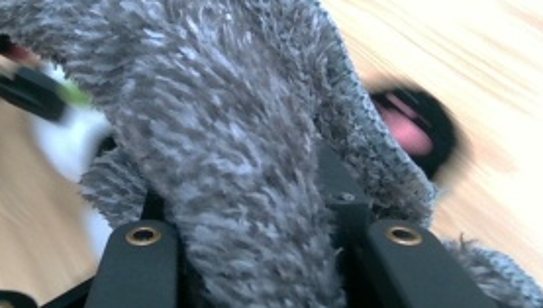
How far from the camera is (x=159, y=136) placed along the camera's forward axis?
80 millimetres

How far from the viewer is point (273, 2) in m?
0.100

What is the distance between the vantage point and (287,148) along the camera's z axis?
0.272 ft

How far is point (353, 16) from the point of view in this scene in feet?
1.248

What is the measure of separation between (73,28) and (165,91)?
0.089 feet

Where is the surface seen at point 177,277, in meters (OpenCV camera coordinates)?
(-0.014, 0.018, 0.062)

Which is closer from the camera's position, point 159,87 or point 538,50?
point 159,87

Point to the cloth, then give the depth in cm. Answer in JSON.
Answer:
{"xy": [191, 75], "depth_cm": 8.3}

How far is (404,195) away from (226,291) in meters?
0.061

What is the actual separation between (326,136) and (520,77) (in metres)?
0.294

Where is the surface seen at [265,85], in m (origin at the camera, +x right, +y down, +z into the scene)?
(-0.001, -0.014, 0.087)

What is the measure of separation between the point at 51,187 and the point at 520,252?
11.45 inches

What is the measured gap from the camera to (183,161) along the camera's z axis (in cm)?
7.9

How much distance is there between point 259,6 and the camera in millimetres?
99

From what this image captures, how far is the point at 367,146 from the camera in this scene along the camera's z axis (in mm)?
113

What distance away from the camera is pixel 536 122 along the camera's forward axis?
0.323 m

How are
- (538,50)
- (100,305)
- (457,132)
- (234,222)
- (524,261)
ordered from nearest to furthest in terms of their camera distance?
(100,305) → (234,222) → (524,261) → (457,132) → (538,50)

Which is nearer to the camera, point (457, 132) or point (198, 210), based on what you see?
point (198, 210)
